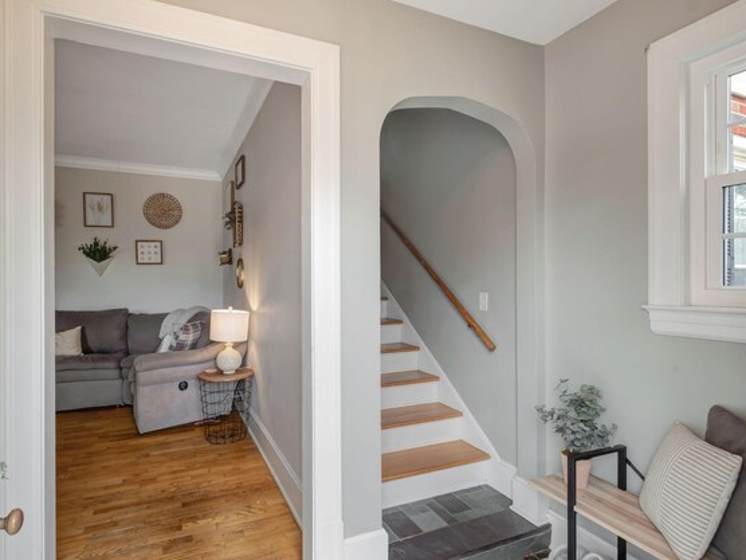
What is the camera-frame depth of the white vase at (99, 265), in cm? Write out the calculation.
Edge pixels: (84, 257), (114, 257)
Physical size across the line of sight ≈ 35.6 cm
Size in the image = 114 − 84 = 30 px
Focal length ≈ 410 px
Distance = focal length × physical size ÷ size in the image = 410 × 35.6 ÷ 30 = 486.5 cm
